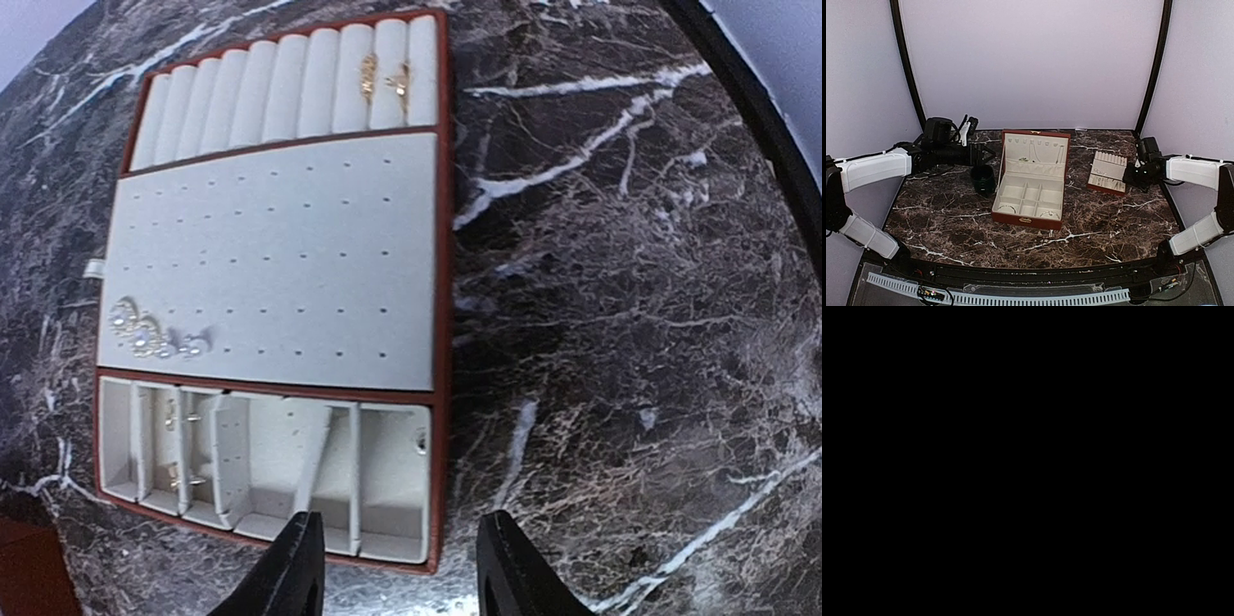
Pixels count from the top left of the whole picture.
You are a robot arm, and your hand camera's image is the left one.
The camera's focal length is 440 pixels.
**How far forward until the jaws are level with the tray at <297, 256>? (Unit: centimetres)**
7.8 cm

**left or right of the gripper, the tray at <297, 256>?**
left

